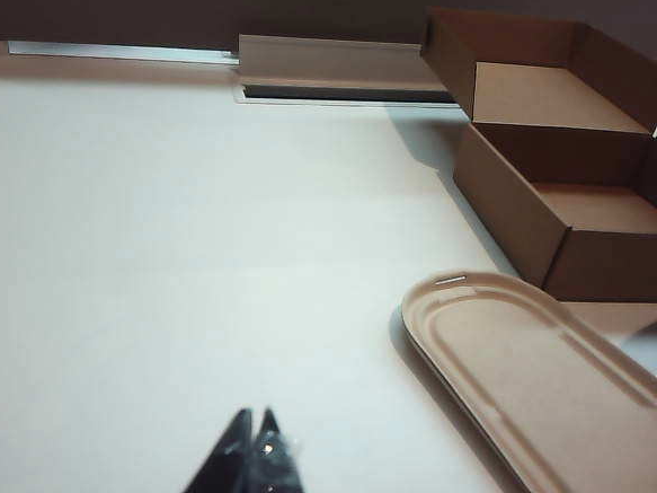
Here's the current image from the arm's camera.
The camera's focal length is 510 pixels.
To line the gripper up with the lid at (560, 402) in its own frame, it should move 0.154 m right and 0.154 m down.
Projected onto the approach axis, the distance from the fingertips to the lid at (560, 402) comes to 0.146 m.
